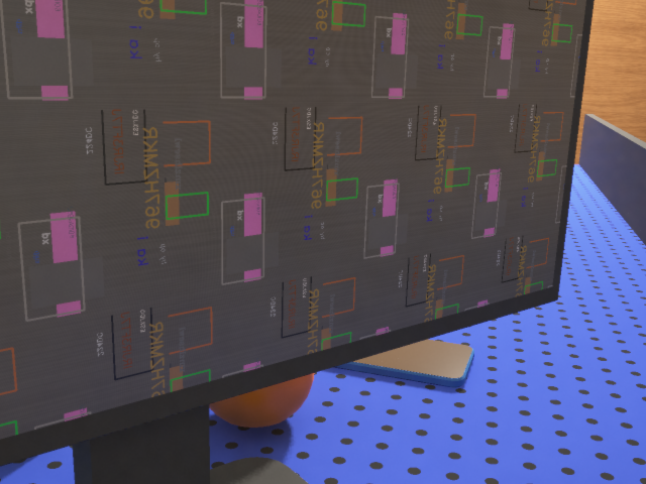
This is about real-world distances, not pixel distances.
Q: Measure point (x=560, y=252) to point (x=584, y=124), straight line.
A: 1.495 metres.
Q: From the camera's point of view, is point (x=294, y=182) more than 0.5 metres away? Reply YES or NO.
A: NO.
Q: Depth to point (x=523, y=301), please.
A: 0.449 metres.
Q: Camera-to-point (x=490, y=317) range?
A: 0.432 metres.
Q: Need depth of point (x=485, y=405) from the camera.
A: 0.547 metres.
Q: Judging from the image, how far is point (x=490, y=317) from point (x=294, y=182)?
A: 0.176 metres.
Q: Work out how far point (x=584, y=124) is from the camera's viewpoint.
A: 1.825 metres.
